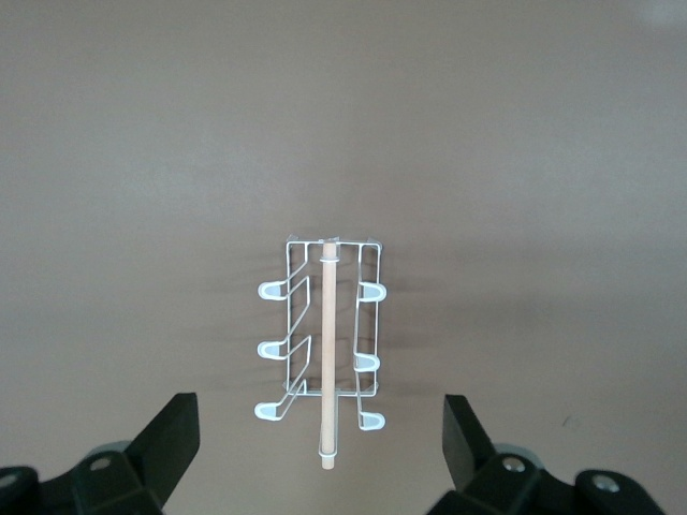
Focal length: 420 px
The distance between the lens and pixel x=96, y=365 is 0.623 meters.
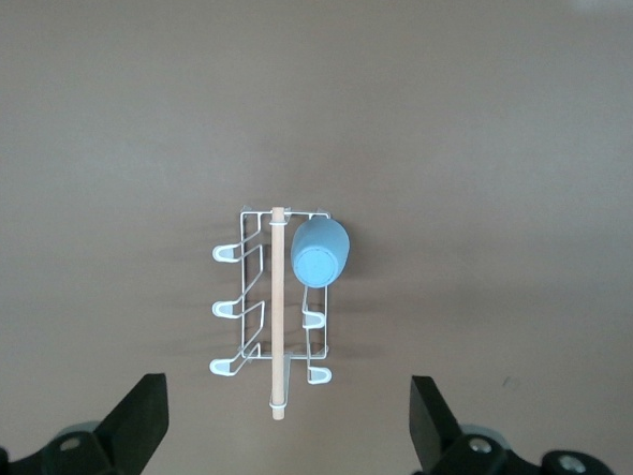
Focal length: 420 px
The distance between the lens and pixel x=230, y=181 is 0.630 meters.
